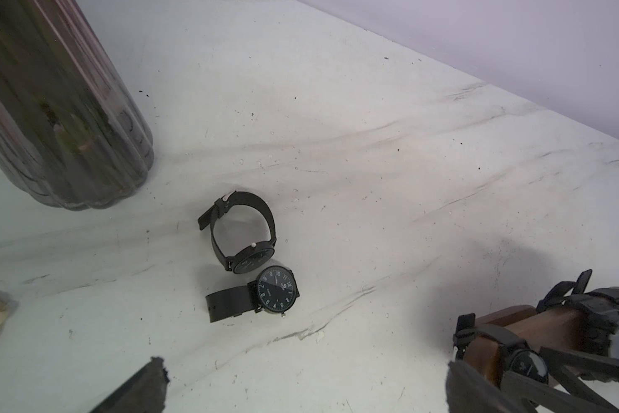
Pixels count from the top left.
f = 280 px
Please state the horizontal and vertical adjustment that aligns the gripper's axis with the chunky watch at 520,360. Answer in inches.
Move 6.3 inches to the right and 3.9 inches down.
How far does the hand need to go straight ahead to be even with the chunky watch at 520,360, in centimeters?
8.3 centimeters more.
